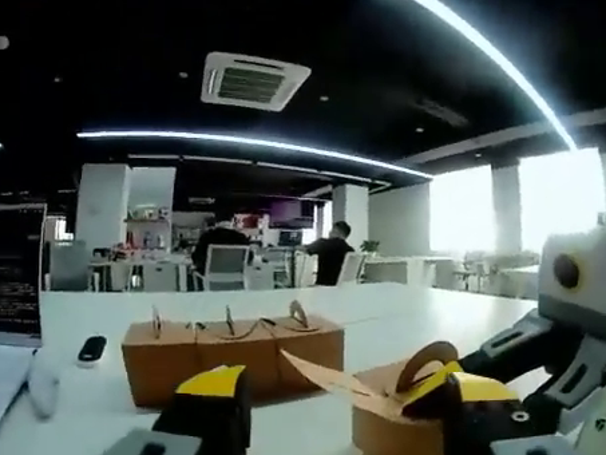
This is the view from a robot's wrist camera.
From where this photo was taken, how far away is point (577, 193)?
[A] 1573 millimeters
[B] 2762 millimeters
[B]
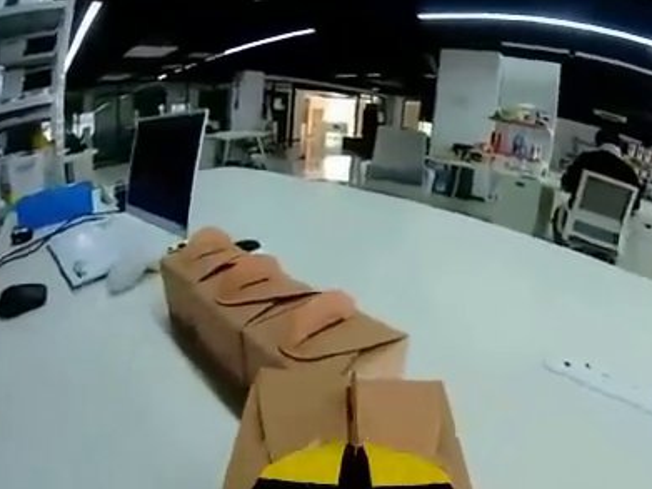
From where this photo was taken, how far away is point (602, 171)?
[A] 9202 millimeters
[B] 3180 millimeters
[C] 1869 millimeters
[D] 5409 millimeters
[C]
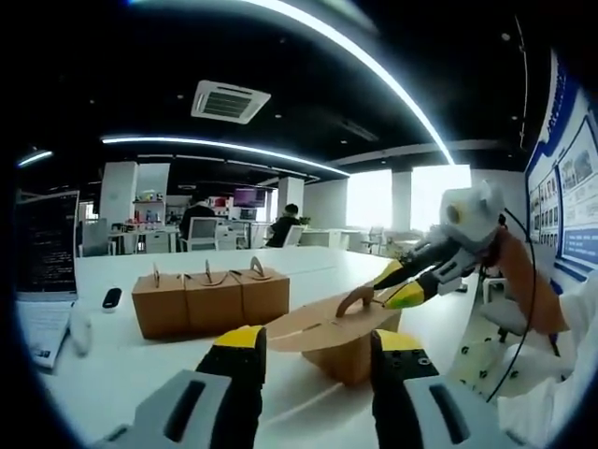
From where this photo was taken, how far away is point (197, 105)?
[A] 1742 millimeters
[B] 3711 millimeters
[A]
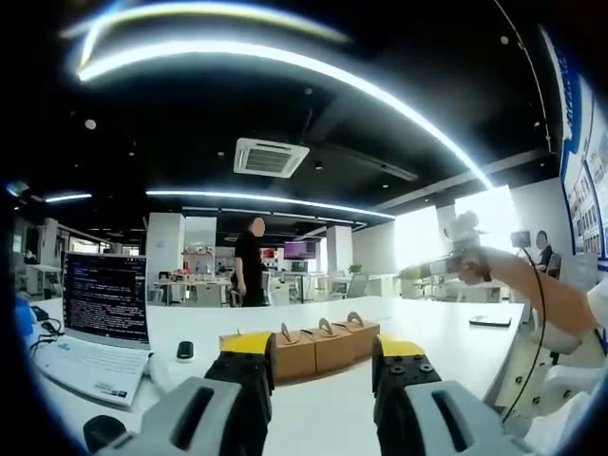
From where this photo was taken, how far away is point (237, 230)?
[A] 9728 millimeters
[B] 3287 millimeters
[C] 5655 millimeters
[C]
